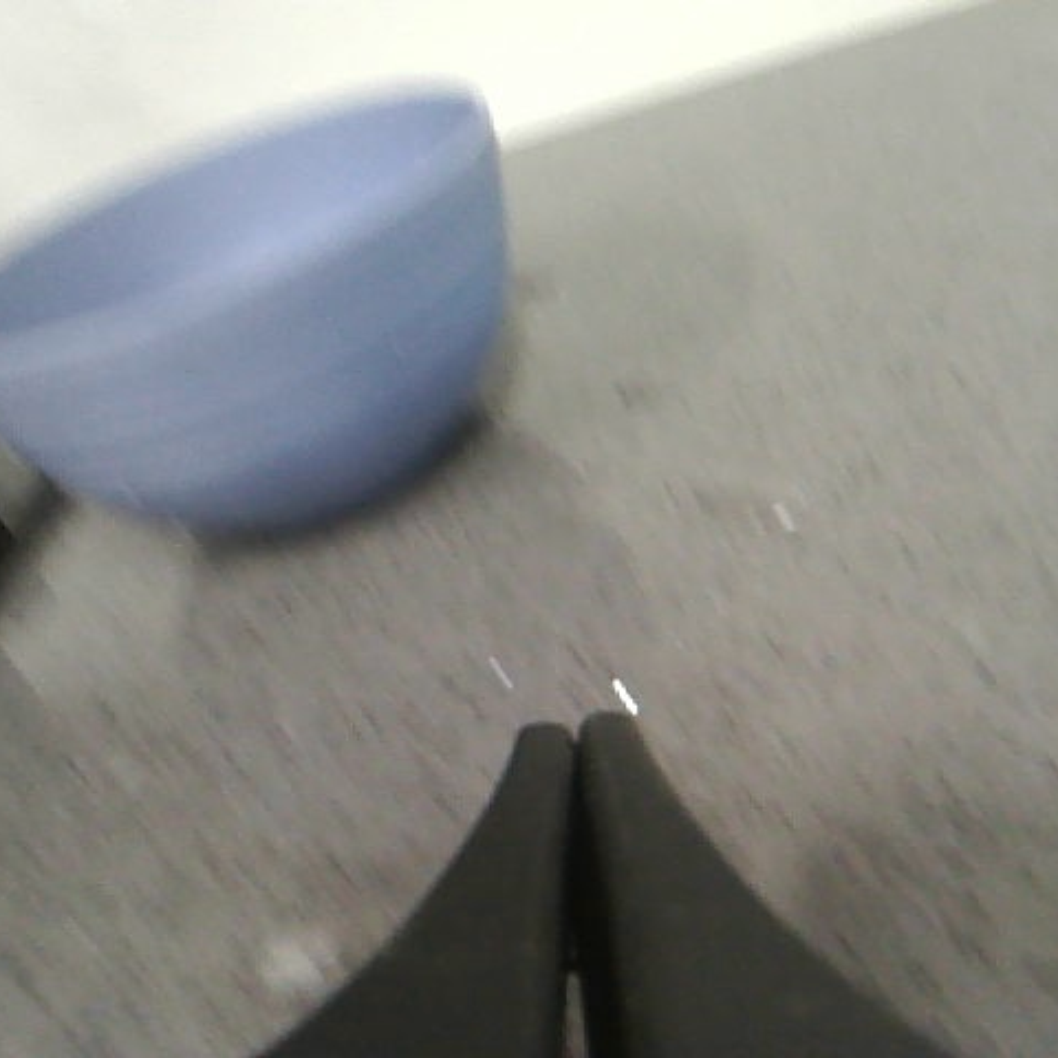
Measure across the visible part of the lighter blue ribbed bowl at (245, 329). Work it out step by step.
True span ≈ 12.2 cm
Opposite edges: (12, 444), (505, 235)
Span in the image = √((505 - 12)² + (444 - 235)²) = 535 px
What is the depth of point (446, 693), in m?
0.213
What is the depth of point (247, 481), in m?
0.240
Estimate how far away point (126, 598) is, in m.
0.281
